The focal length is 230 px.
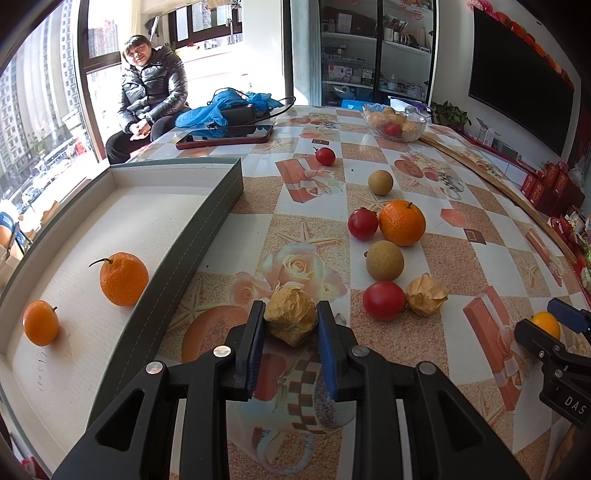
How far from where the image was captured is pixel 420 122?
302mm

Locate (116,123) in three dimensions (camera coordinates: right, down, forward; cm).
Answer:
(-123.8, -91.3, 106.2)

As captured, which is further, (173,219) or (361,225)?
(173,219)

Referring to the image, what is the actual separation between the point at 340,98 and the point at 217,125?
5.227 feet

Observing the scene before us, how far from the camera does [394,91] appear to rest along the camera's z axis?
133.4 centimetres

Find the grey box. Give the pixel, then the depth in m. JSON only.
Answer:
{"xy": [207, 225], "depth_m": 0.156}

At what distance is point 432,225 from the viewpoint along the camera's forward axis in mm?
182

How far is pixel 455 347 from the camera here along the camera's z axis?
10.5cm

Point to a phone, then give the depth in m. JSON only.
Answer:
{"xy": [225, 136], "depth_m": 0.325}

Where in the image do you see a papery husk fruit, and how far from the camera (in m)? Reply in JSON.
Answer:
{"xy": [291, 320], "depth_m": 0.102}

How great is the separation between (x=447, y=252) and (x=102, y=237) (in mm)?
325

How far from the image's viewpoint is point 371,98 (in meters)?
1.433

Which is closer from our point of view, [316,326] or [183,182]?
[316,326]

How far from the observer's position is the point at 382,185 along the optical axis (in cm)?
19.8

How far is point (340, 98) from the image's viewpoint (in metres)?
1.498

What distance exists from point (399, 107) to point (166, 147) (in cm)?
162.6

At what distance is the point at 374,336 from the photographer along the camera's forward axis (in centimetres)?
11.7

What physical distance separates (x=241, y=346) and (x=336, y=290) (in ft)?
0.252

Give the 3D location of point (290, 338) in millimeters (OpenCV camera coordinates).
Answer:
(0, 42, 106)

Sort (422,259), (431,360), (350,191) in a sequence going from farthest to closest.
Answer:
(350,191)
(422,259)
(431,360)
